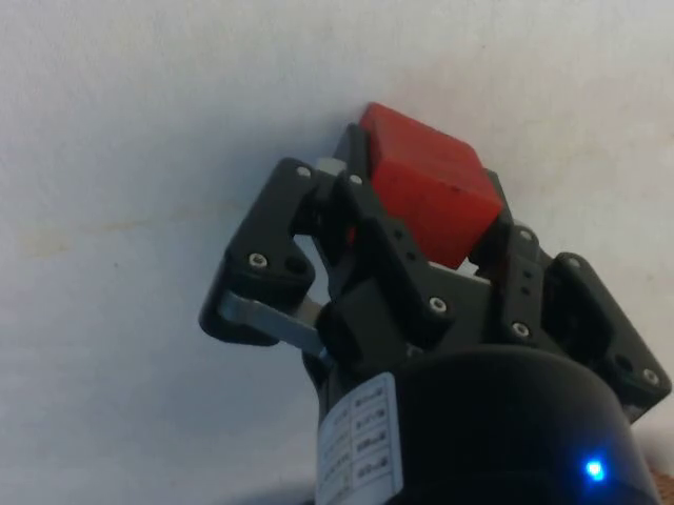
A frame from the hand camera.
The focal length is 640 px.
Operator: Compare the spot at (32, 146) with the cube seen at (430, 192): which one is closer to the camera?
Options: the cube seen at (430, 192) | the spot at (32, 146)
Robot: the cube seen at (430, 192)
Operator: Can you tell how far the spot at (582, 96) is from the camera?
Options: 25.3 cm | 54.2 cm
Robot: 25.3 cm
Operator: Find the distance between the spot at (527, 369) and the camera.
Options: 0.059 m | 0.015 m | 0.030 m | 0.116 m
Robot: 0.116 m
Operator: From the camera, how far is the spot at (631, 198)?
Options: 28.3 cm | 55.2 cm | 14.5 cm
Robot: 28.3 cm
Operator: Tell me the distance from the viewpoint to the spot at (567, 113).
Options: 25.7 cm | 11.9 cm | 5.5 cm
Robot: 25.7 cm
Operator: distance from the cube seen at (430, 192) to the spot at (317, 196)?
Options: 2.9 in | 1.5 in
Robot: 1.5 in
